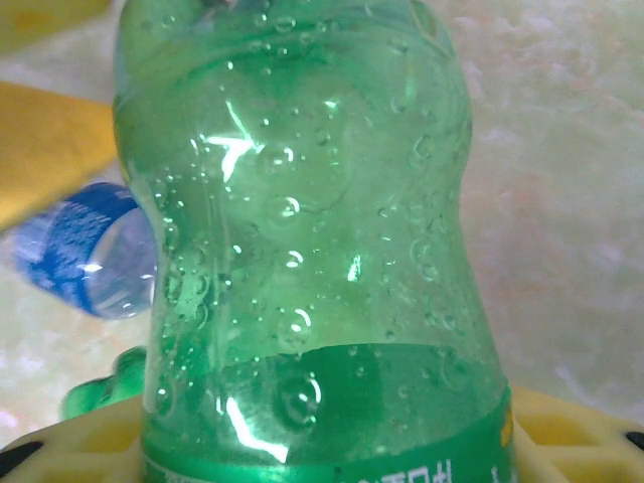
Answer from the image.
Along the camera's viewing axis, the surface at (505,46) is 22.7 centimetres out.
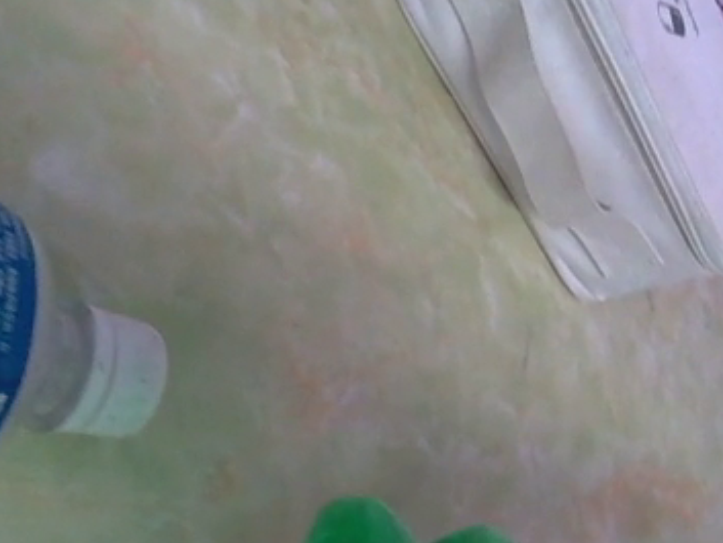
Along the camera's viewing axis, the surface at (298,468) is 28.3 centimetres out.
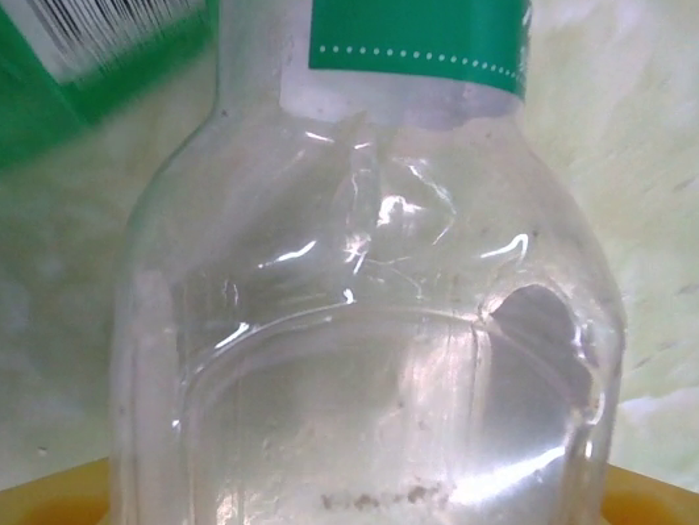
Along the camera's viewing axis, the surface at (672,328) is 16.0 centimetres out.
